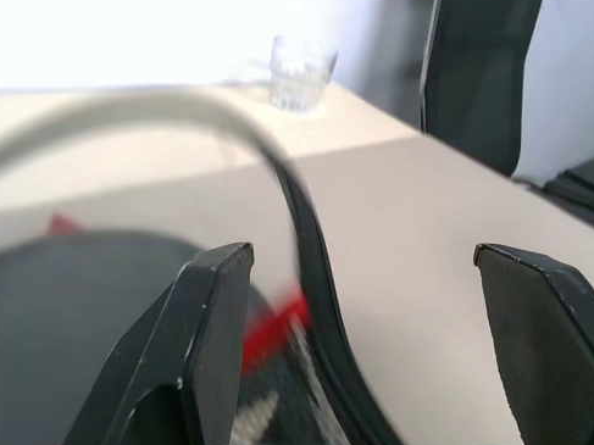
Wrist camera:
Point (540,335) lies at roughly 7 cm from the camera.
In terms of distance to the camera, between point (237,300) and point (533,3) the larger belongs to point (533,3).
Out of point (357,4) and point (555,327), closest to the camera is point (555,327).
